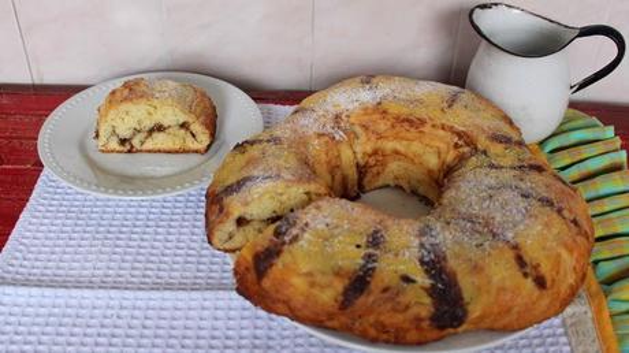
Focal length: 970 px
Which is physically bigger? the white ceramic plate @ (141, 168) or the cake slice
the white ceramic plate
distance from the white ceramic plate @ (141, 168) to the cake slice @ (156, 118)? No need to be exact.
about 51mm
